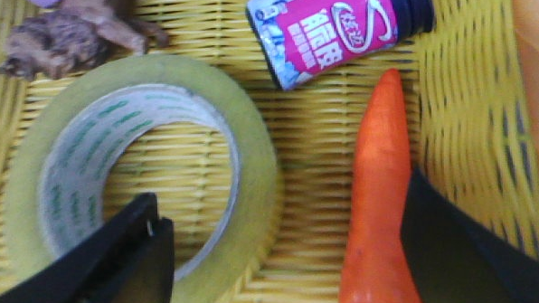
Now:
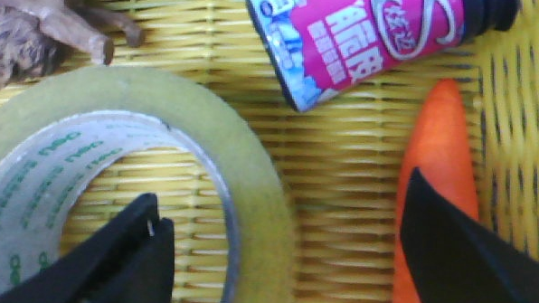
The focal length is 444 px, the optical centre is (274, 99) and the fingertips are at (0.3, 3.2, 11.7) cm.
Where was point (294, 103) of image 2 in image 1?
[279, 82]
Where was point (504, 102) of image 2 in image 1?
[433, 86]
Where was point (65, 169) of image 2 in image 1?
[112, 133]
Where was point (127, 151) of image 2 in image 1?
[155, 124]
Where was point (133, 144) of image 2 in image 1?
[161, 117]
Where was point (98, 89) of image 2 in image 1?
[141, 70]
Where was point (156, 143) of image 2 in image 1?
[177, 117]
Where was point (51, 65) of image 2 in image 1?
[101, 59]
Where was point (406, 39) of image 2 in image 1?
[357, 36]
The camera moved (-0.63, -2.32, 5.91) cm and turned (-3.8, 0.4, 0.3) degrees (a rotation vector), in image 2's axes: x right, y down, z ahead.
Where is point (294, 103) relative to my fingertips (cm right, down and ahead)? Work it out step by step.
In image 1: (279, 82)
Lens distortion: small
Without the rotation = (279, 82) rotated by (3.8, -0.4, -0.3) degrees = (276, 52)
Disparity in y = 52 − 103 = -51 px
Pixels from centre = 52 − 99 = -47 px
Depth = (focal length × move down − pixels from centre × move ahead) ÷ disparity = (444 × (-2.32) − (-47) × 5.91) ÷ (-51) = (-1030.08 − (-277.77)) ÷ (-51) = -752.31 ÷ (-51) = 14.8 cm
Right of the camera = (x − centre x) × depth ÷ focal length = (294 − 274) × 14.8 ÷ 444 = 0.7 cm
Down from the camera = (y − centre y) × depth ÷ focal length = (103 − 99) × 14.8 ÷ 444 = 0.1 cm
Offset = (right, down, depth) − fingertips = (0.7, 0.1, 14.8) − (0.3, 3.2, 11.7) = (0.4, -3.1, 3.1) cm
Is that point where the fingertips would close? no
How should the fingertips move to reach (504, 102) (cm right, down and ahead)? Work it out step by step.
In image 1: (433, 86)
Lens distortion: small
Without the rotation = (433, 86) rotated by (3.8, -0.4, -0.3) degrees = (430, 56)
Disparity in x = 430 − 504 = -74 px
Pixels from centre = 430 − 274 = 156 px
Depth = (focal length × move right − pixels from centre × move ahead) ÷ disparity = (444 × (-0.63) − 156 × 5.91) ÷ (-74) = (-279.72 − 921.96) ÷ (-74) = -1201.68 ÷ (-74) = 16.2 cm
Right of the camera = (x − centre x) × depth ÷ focal length = (504 − 274) × 16.2 ÷ 444 = 8.4 cm
Down from the camera = (y − centre y) × depth ÷ focal length = (102 − 99) × 16.2 ÷ 444 = 0.1 cm
Offset = (right, down, depth) − fingertips = (8.4, 0.1, 16.2) − (0.3, 3.2, 11.7) = (8.1, -3.1, 4.5) cm
Is that point where the fingertips would close? no
